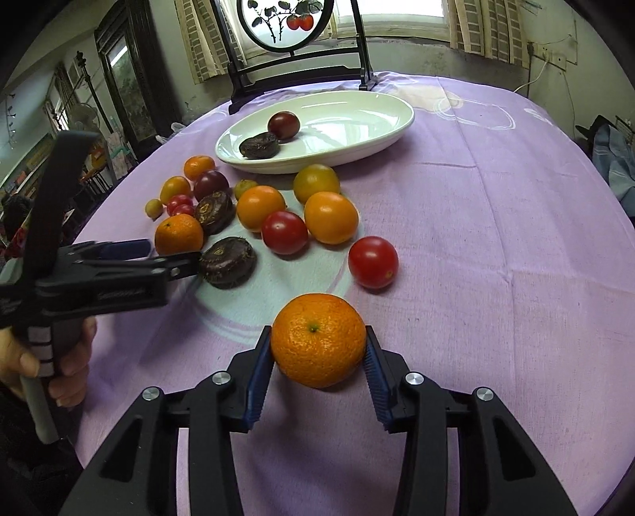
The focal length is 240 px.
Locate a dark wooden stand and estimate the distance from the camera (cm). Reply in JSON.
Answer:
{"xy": [298, 76], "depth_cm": 45.5}

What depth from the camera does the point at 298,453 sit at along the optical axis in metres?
0.10

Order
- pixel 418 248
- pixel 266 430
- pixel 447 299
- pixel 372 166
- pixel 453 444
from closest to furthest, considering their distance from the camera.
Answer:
pixel 453 444, pixel 266 430, pixel 447 299, pixel 418 248, pixel 372 166

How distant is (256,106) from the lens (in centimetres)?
46.0

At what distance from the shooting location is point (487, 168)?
0.20 m

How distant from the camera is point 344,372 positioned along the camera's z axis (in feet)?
0.31

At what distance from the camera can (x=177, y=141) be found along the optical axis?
1.420 ft

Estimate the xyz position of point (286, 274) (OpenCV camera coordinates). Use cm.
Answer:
(-2.2, 0.2, 16.4)

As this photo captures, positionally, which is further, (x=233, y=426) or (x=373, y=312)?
(x=373, y=312)

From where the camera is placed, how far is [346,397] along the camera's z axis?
10.9cm

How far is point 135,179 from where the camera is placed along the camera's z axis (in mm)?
375

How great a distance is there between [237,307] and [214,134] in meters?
0.41

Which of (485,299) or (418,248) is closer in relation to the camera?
(485,299)

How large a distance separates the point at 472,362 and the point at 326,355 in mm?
80

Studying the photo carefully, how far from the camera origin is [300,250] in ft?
0.57

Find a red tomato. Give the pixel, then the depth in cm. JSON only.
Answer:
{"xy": [373, 262], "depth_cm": 12.9}

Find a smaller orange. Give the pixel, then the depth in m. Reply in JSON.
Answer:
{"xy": [318, 344], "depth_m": 0.092}

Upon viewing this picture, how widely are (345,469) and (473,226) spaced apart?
17.9 centimetres

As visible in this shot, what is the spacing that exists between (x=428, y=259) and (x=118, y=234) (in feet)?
1.27

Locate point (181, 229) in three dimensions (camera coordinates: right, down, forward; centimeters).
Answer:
(-11.1, -3.3, 17.3)
